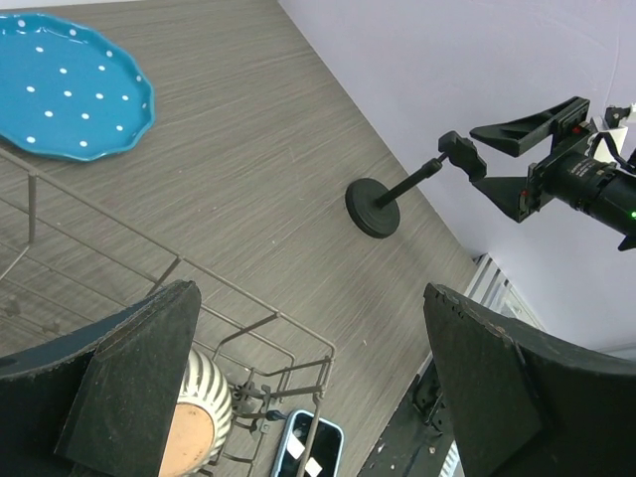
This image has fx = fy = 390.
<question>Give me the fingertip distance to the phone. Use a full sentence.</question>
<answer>Measured at the fingertips, my distance to the phone is 38 cm.</answer>
